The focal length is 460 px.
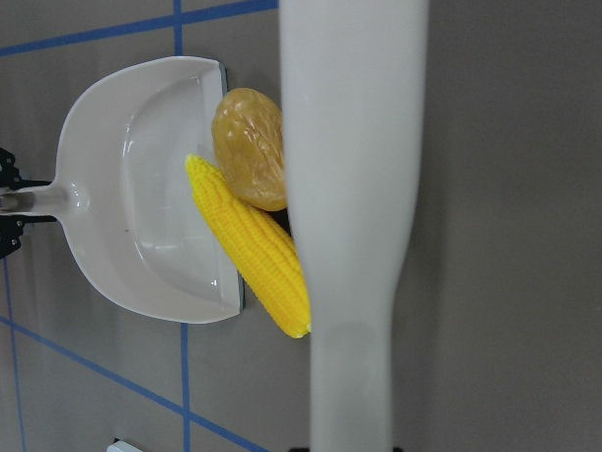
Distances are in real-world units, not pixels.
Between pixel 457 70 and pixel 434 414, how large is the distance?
0.780 feet

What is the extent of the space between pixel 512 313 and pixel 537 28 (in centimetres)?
17.0

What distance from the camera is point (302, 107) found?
131mm

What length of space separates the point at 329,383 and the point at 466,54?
0.757 ft

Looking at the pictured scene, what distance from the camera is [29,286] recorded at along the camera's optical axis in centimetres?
66.0

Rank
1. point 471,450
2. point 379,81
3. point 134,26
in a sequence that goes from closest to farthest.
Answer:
point 379,81
point 471,450
point 134,26

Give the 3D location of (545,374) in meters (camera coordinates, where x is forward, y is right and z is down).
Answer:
(0.281, 0.152, 0.092)

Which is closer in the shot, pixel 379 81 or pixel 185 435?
pixel 379 81

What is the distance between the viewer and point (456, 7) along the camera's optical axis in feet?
0.916

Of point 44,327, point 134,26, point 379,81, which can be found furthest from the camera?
point 44,327

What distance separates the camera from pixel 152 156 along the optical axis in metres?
0.460

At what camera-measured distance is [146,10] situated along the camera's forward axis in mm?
436

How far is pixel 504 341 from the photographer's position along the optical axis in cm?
29.2

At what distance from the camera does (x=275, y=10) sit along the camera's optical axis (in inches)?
13.96

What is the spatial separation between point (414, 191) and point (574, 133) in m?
0.172

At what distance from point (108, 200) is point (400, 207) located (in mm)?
418

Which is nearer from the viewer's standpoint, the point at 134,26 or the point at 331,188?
the point at 331,188

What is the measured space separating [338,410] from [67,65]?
0.535 m

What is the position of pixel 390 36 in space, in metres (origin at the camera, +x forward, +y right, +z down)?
(0.122, 0.024, -0.051)

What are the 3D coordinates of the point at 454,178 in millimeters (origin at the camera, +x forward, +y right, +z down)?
(295, 100, -31)

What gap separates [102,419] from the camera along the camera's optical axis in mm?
598

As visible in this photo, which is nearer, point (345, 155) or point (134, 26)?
point (345, 155)

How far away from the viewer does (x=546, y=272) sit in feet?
0.894
